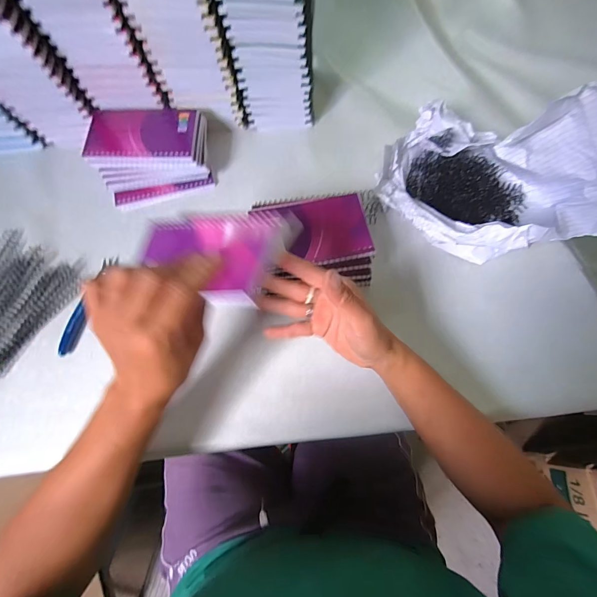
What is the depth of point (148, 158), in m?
0.404
